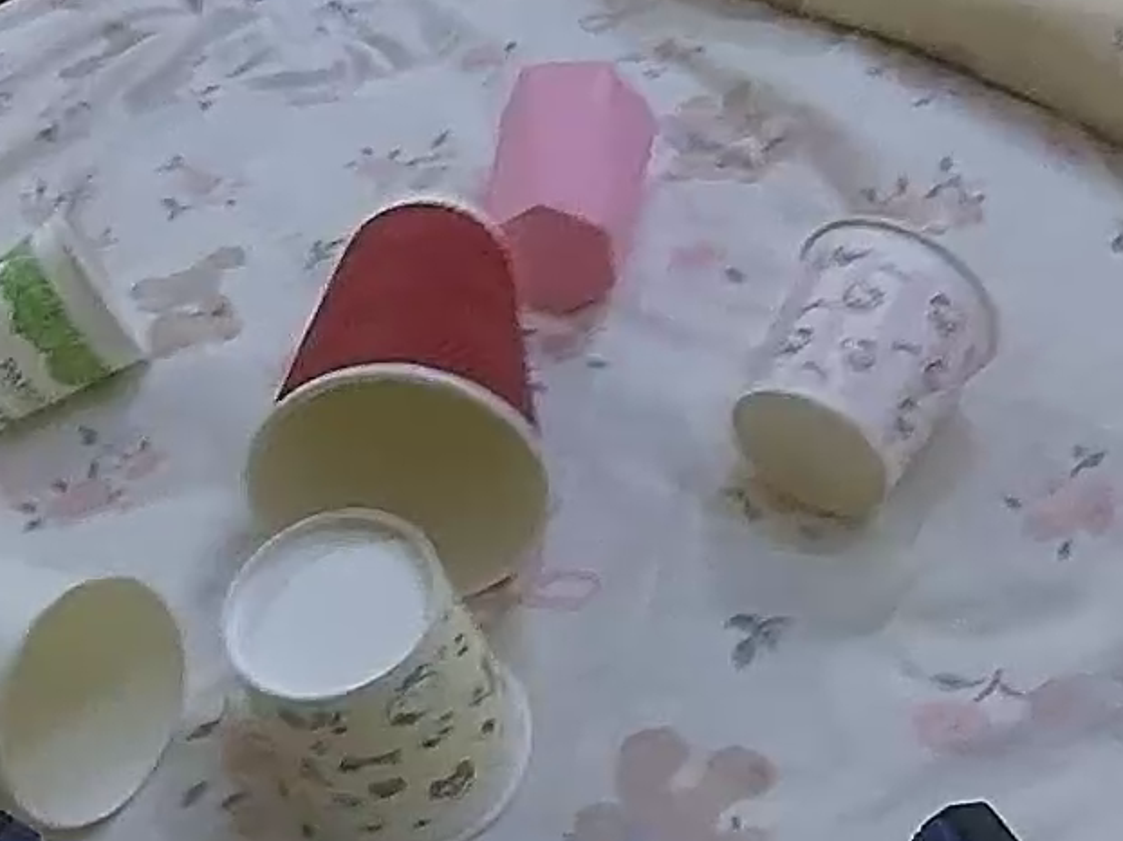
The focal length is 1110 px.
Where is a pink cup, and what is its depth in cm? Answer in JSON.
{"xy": [567, 186], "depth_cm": 39.9}
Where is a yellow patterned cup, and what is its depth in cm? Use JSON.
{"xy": [369, 692], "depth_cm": 24.1}
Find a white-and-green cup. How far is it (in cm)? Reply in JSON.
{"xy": [26, 358], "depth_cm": 39.1}
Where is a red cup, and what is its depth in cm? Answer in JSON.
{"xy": [405, 394], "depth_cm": 29.0}
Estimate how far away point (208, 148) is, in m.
0.538
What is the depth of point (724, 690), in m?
0.296
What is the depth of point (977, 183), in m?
0.403
